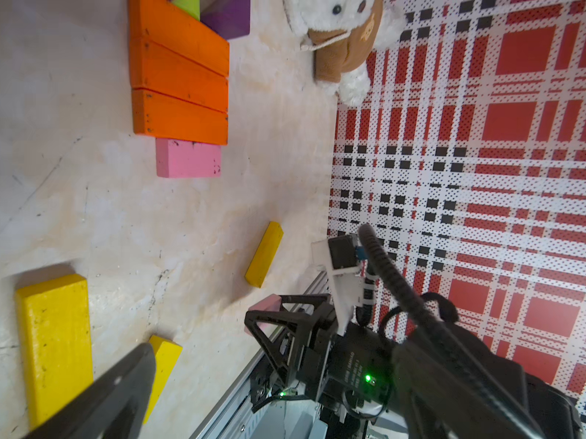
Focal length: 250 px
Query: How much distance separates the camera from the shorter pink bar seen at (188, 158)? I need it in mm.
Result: 204 mm
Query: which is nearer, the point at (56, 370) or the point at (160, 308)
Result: the point at (56, 370)
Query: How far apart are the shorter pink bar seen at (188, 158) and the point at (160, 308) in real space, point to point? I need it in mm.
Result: 130 mm
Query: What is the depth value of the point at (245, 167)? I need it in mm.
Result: 305 mm
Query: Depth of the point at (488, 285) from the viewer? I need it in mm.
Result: 594 mm
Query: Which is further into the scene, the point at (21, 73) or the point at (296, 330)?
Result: the point at (296, 330)
